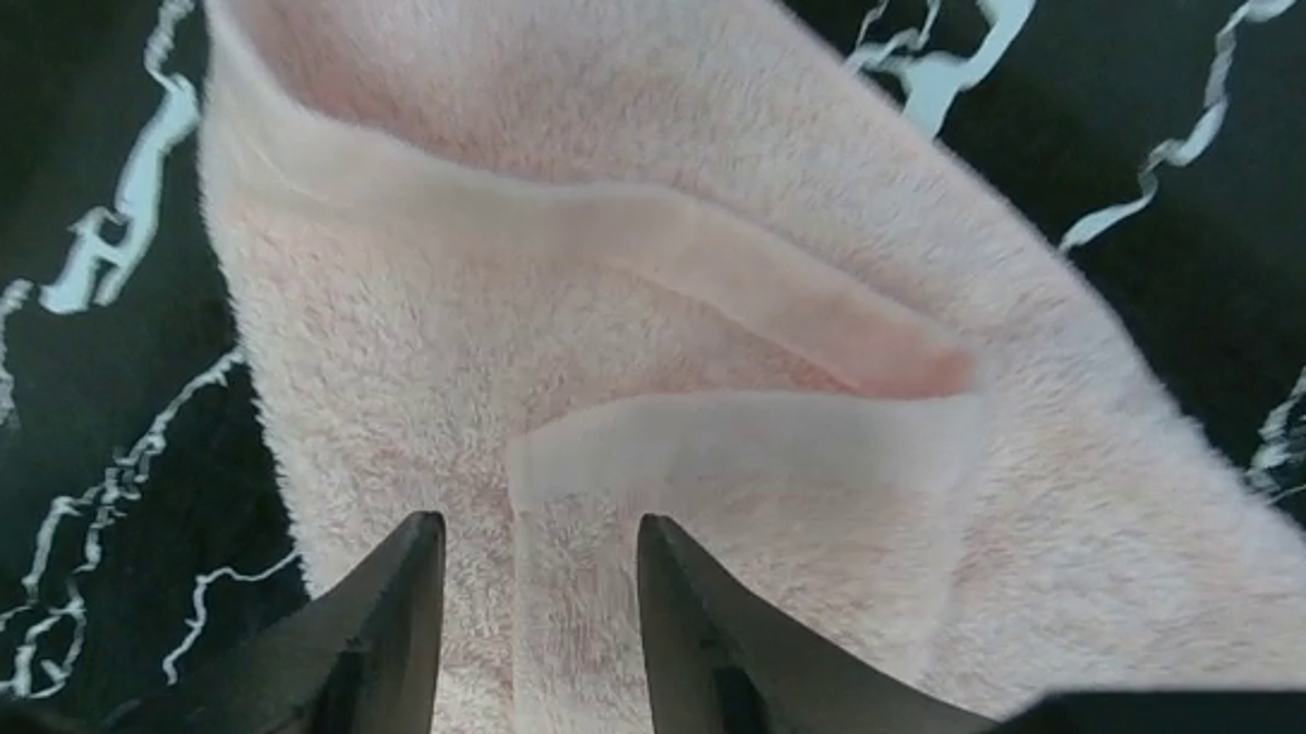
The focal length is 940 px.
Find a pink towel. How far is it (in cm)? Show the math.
Position in the image: (583, 255)
Edge pixels: (274, 448), (1037, 241)
Span in pixels = sqrt((1037 - 274)^2 + (448 - 241)^2) = 791 px
Real span: about 13.8 cm
Depth = focal length * real span / span in pixels = 940 * 13.8 / 791 = 16.4 cm
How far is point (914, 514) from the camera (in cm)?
15.5
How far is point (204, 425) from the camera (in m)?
0.182
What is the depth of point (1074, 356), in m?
0.153
